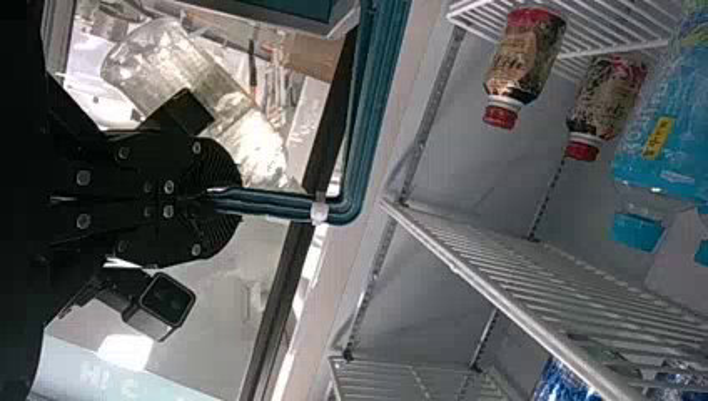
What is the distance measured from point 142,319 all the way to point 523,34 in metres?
0.470

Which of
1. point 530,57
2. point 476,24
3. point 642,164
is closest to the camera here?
point 642,164

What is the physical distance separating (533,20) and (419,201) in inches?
12.31

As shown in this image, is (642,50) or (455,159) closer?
(642,50)

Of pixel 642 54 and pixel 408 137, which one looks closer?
pixel 642 54

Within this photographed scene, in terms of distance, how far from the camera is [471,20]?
0.515m

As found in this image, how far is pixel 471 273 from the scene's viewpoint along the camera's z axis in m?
0.321

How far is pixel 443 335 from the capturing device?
67.8 cm

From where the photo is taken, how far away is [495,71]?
0.416 meters

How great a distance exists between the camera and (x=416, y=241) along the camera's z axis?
60.5cm

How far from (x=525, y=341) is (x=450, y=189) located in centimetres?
32.4

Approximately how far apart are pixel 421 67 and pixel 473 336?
507 mm

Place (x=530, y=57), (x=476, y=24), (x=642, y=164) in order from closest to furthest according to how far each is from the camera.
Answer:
(x=642, y=164) < (x=530, y=57) < (x=476, y=24)

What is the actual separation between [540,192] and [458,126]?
213 millimetres

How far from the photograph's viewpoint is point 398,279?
24.23 inches

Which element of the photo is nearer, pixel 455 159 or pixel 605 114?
pixel 605 114

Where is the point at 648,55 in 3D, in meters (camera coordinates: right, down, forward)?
(0.358, -0.174, 0.436)

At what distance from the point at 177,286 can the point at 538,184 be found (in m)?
0.608

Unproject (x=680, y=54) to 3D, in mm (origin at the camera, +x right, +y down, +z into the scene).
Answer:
(235, -104, 259)

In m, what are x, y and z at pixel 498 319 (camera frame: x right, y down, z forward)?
(0.279, 0.235, 0.698)

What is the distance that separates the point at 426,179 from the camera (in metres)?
0.611

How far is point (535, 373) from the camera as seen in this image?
636mm

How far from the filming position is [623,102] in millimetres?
443
